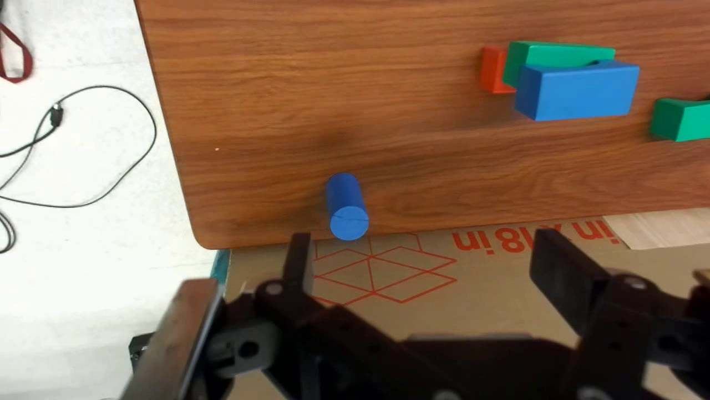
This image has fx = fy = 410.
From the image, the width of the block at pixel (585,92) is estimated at 30 mm.
